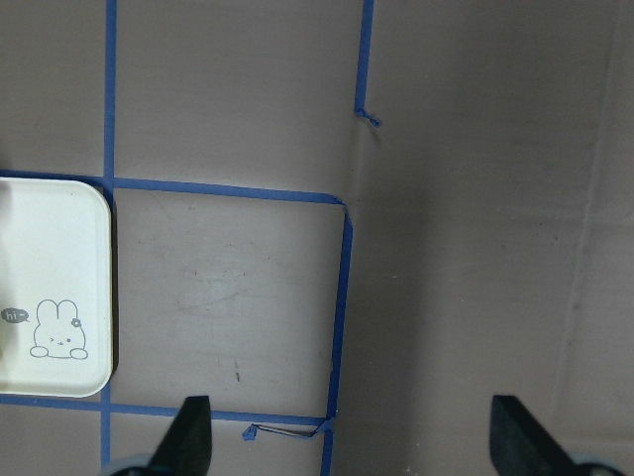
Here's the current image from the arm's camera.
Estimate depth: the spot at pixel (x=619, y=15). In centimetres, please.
43.4 cm.
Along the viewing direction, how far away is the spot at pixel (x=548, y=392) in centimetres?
49.0 cm.
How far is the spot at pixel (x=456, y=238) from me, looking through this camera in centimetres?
46.4 cm.
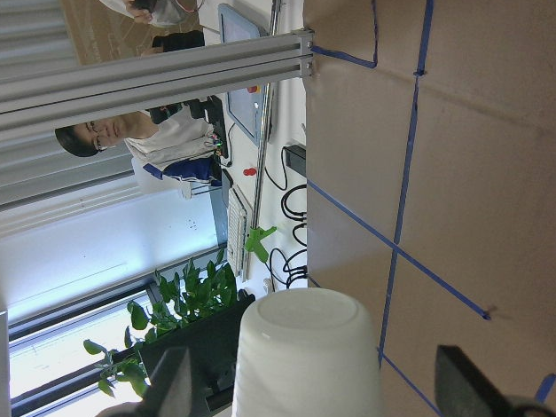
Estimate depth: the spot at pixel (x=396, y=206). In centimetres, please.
57.2 cm.
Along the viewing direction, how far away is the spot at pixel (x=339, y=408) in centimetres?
13.0 cm.
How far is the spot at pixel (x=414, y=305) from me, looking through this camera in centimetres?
60.7 cm.
